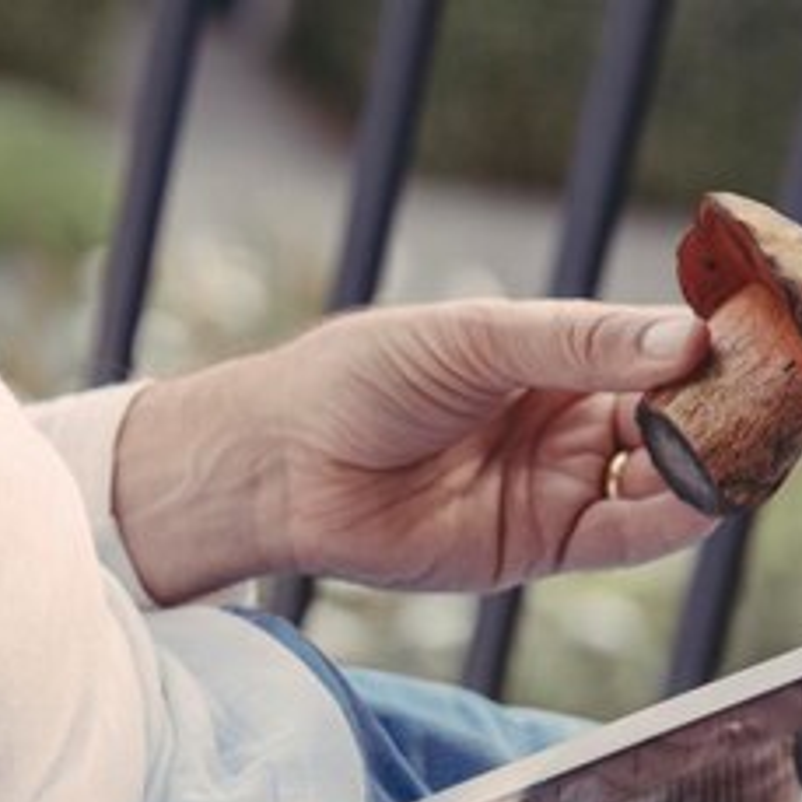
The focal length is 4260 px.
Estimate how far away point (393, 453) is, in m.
1.381
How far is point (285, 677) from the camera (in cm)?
131.0
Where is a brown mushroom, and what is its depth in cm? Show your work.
Position in the image: (765, 355)
Edge pixels: (719, 516), (800, 225)
Apparent size = √((800 - 719)² + (516 - 225)²) = 302 px
True size ≈ 8.5 cm
Depth = focal length · true size / apparent size = 4260 · 8.5 / 302 = 119.9 cm
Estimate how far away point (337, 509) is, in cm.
139.5
